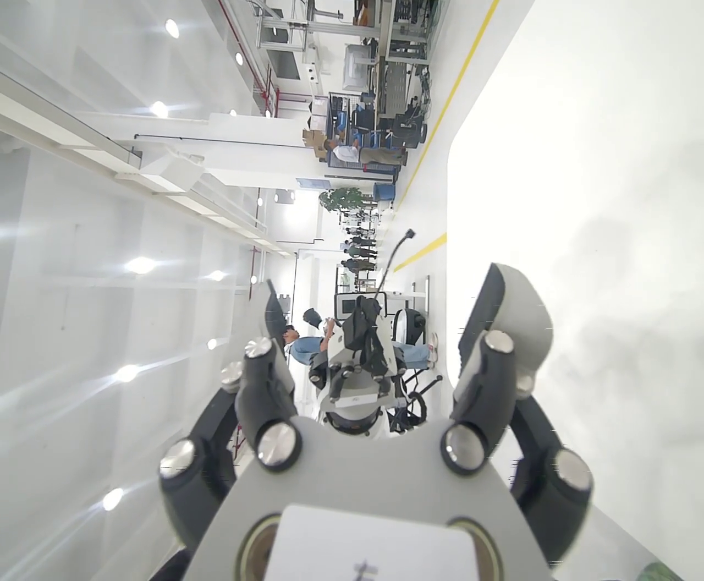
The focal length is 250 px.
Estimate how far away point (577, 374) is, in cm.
24.2
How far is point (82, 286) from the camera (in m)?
3.84
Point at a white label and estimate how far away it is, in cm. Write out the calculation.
Position in the image: (319, 543)
Edges: (274, 543), (472, 543)
Apparent span = 472 − 274 = 198 px
Physical span ≈ 3.5 cm
Distance from the camera = focal length × physical span ÷ apparent span = 250 × 3.5 ÷ 198 = 4.4 cm
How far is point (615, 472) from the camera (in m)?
0.20
